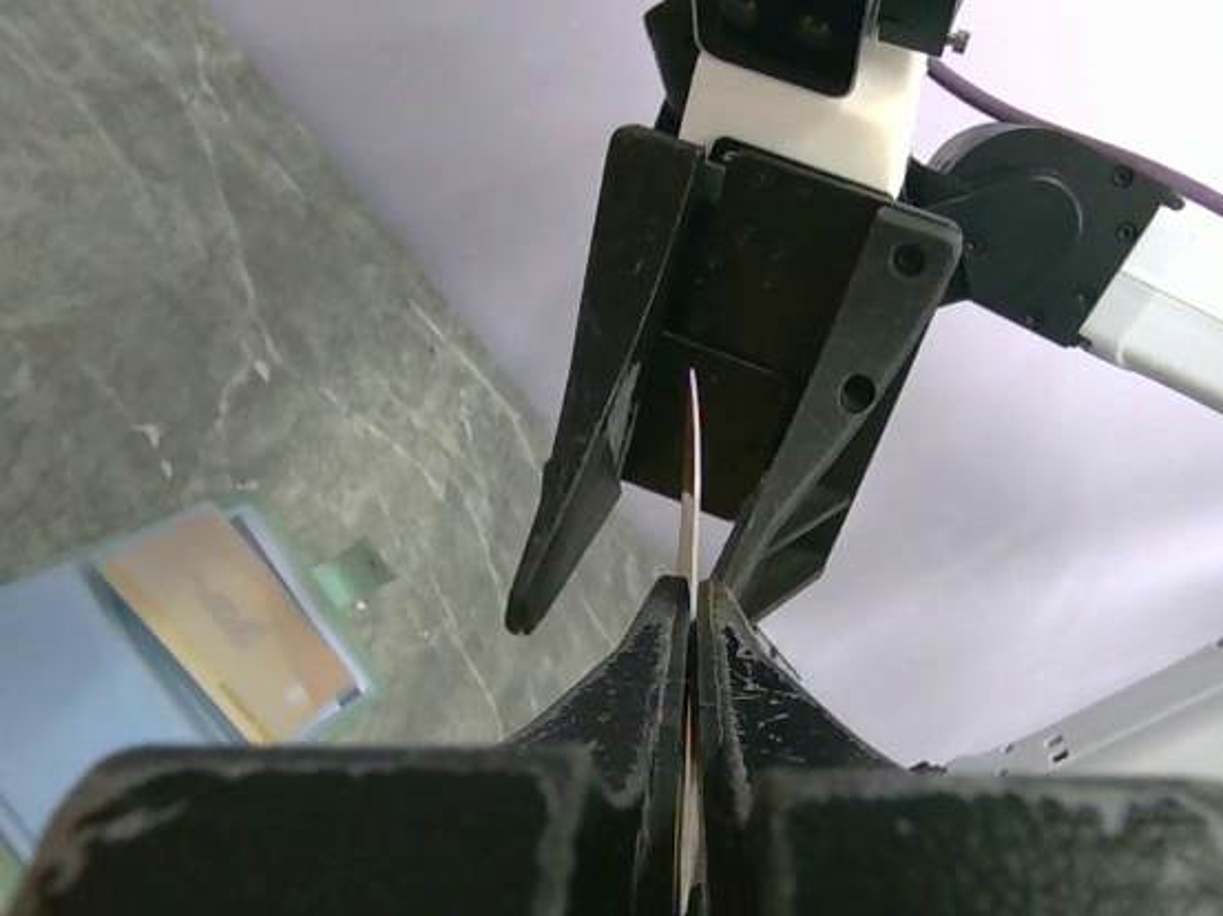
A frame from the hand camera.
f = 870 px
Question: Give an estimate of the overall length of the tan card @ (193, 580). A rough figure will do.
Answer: roughly 0.09 meters

